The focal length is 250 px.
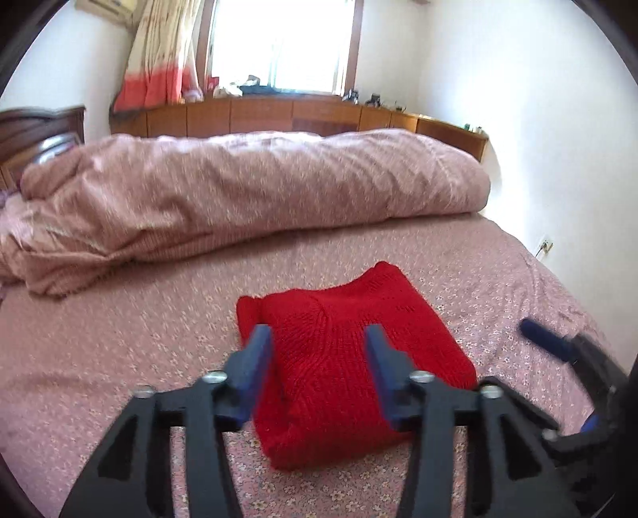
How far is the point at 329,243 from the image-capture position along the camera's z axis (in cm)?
43.1

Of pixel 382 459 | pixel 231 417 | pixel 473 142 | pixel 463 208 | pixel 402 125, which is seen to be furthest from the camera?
pixel 402 125

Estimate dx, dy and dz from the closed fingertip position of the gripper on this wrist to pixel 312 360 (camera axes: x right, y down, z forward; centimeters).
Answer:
(-0.5, 3.6, 4.8)

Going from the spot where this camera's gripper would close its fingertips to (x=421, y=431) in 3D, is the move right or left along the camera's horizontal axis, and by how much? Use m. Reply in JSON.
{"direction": "right", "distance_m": 0.028}

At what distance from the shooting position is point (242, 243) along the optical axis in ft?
1.361

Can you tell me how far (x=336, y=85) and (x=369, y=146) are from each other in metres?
2.326

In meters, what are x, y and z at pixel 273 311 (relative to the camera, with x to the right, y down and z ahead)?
(-0.043, 0.041, 0.222)

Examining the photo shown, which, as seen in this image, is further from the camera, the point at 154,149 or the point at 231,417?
the point at 154,149

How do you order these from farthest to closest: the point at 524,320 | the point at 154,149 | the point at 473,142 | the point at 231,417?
1. the point at 473,142
2. the point at 154,149
3. the point at 524,320
4. the point at 231,417

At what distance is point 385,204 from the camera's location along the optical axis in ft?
1.705

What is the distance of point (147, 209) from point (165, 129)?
6.366ft

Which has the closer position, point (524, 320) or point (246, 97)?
point (524, 320)

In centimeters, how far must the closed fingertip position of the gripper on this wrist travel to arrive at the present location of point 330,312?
9.1

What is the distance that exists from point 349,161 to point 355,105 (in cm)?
190.1

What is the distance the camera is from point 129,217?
32.8cm

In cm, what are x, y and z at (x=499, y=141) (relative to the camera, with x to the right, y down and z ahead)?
(143.8, -101.1, 137.8)

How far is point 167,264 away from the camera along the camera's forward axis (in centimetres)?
35.3

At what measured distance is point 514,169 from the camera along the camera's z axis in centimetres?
131.6

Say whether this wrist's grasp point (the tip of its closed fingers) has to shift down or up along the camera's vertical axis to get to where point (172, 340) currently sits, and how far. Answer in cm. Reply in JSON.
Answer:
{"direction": "down", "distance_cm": 5.0}

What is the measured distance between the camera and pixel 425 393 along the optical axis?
0.214 feet

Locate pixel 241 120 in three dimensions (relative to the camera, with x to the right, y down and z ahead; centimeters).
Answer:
(-66.3, -124.0, 172.2)

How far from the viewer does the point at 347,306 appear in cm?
23.7

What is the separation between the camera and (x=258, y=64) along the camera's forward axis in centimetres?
180.9

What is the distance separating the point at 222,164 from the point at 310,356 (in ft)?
1.146

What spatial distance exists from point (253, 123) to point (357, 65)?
1332 mm

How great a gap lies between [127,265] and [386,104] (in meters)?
2.794

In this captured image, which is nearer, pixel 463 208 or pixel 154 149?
pixel 154 149
